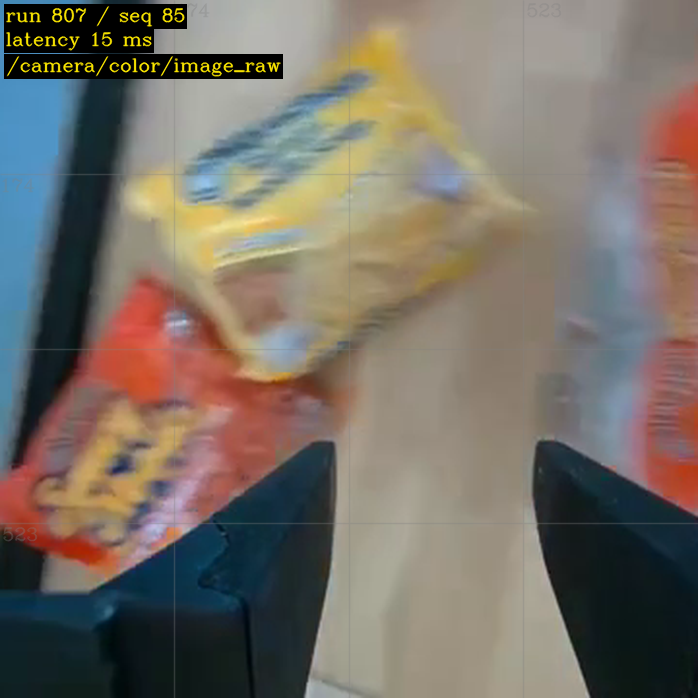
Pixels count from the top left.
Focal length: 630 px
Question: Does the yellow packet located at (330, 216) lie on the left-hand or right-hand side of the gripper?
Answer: left

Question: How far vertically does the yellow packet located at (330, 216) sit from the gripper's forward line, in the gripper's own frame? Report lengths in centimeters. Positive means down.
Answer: -1.8

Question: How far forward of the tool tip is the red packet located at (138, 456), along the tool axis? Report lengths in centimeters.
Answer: 16.0

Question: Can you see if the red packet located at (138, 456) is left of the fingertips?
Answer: yes

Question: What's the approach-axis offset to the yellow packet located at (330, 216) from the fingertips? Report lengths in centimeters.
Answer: 18.8

